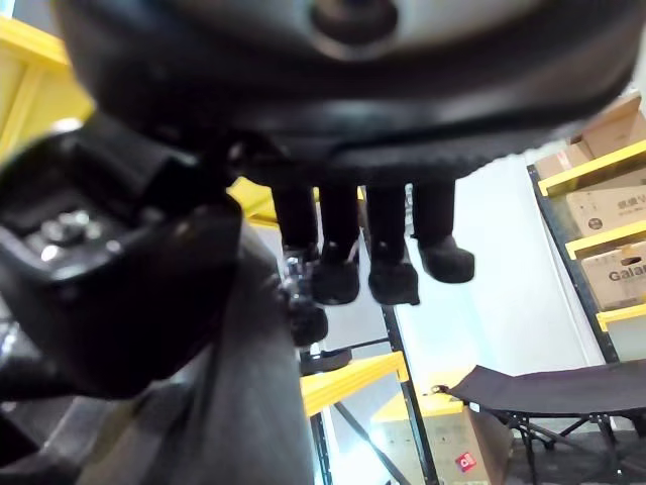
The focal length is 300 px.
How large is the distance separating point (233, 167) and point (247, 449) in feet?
0.188

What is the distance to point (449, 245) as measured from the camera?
0.121 meters

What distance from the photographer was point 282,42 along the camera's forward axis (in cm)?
4.3

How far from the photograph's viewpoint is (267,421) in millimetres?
64

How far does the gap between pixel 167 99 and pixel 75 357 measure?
5.0 cm

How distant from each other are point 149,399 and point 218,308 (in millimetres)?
23

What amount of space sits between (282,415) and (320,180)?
5.4 cm

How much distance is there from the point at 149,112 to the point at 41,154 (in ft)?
0.076

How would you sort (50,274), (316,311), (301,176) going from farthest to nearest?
(316,311), (301,176), (50,274)

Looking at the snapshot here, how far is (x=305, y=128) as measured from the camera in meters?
0.053

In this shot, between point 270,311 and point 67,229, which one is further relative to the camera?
point 270,311

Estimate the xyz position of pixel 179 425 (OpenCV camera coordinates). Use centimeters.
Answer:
(-3.0, 3.6, 6.1)

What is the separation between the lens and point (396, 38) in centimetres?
4.3

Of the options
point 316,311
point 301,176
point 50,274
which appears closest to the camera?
point 50,274

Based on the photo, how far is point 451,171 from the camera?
68mm

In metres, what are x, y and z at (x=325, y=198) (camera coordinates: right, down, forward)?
(-0.001, -0.018, 0.111)

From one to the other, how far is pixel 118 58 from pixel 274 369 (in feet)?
0.212

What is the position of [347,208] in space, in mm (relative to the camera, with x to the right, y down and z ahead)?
(7, -14, 112)

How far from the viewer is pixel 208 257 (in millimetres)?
67

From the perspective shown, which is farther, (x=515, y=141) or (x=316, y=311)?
(x=316, y=311)

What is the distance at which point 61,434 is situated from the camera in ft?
0.252

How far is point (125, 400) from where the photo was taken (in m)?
0.064
